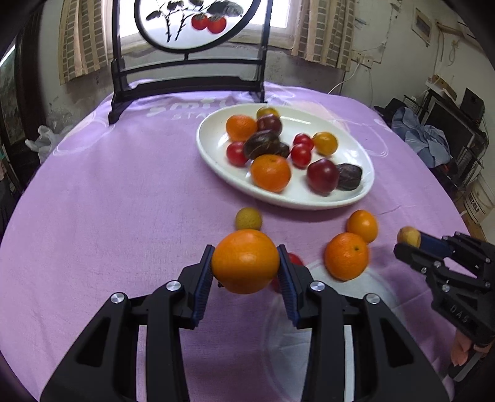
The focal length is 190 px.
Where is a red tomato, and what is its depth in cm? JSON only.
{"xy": [236, 156], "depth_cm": 21.9}
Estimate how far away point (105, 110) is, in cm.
34.3
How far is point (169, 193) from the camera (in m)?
0.201
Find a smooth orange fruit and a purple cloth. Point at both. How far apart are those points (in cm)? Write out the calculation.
Smooth orange fruit: at (270, 170), depth ~ 18.5 cm
Purple cloth: at (126, 205), depth ~ 18.3 cm
Offset in the image plane ~ 16.1 cm
Depth offset = 18.5 - 18.3 = 0.2 cm
Distance = sqrt(offset in the image plane**2 + depth offset**2) = sqrt(16.1**2 + 0.2**2) = 16.1 cm
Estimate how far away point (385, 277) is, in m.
0.154
